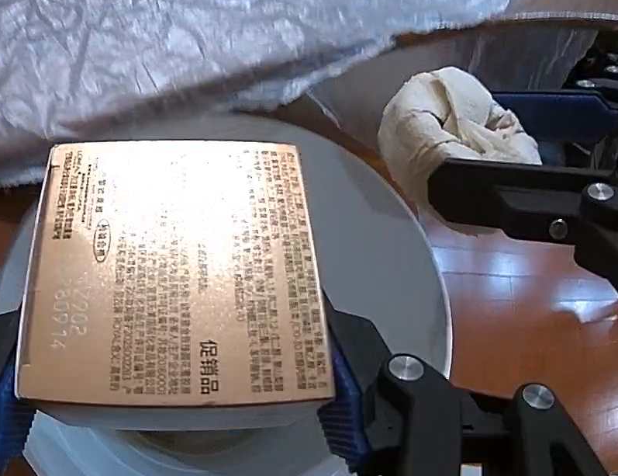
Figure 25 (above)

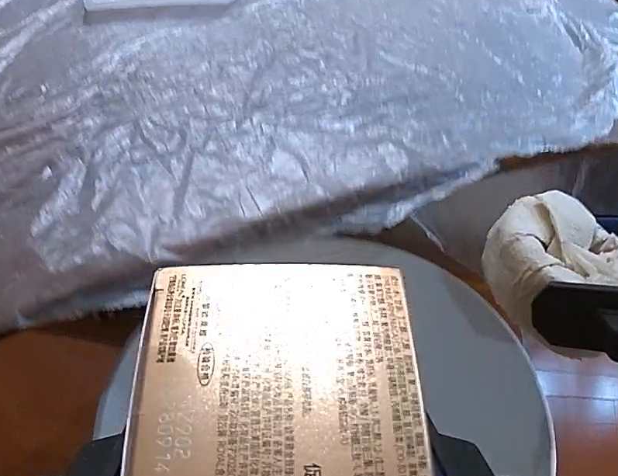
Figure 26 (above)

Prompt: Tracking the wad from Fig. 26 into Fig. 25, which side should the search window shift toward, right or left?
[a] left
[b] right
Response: a

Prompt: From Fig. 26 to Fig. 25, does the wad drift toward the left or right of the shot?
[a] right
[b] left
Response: b

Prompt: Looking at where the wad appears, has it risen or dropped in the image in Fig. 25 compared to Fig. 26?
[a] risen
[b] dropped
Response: a

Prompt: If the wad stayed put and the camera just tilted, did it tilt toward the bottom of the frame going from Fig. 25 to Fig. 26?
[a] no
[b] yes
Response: a

